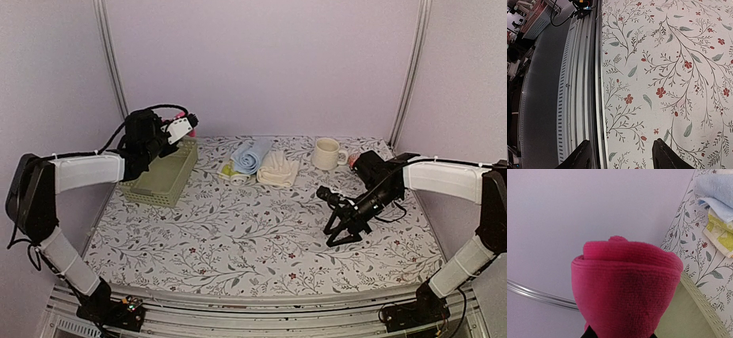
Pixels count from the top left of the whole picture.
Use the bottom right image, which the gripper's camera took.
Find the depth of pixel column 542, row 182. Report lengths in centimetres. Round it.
26 cm
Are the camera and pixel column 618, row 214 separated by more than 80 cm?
no
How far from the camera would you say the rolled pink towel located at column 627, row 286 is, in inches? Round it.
2 in
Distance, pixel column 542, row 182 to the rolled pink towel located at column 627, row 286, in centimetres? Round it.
38 cm
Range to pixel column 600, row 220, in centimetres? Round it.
36 cm
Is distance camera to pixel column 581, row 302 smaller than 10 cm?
yes
